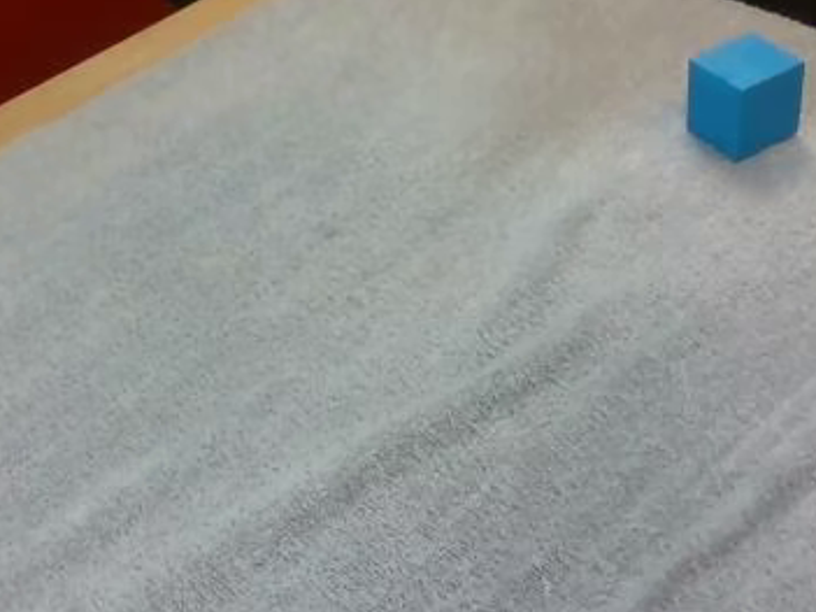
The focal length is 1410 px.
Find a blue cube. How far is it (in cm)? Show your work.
Pixel: (745, 91)
Opposite edges: (746, 36), (746, 157)
Apparent size = 157 - 36 = 121 px
Actual size ≈ 5.9 cm
Depth = focal length × actual size / apparent size = 1410 × 5.9 / 121 = 68.8 cm
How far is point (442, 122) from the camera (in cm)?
74.0
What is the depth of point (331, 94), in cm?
76.8
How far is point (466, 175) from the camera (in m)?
0.704
